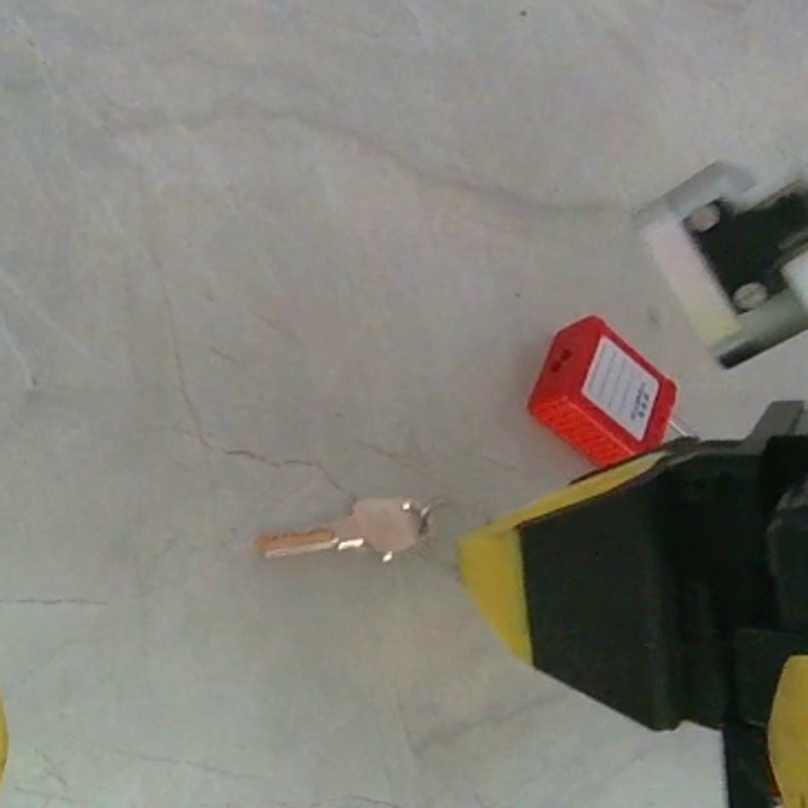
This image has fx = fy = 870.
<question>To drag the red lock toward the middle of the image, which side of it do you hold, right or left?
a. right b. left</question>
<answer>b</answer>
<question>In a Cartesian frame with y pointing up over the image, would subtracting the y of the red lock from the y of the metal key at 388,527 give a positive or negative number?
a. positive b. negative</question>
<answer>b</answer>
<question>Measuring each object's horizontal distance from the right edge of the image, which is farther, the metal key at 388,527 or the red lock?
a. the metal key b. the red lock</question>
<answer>a</answer>
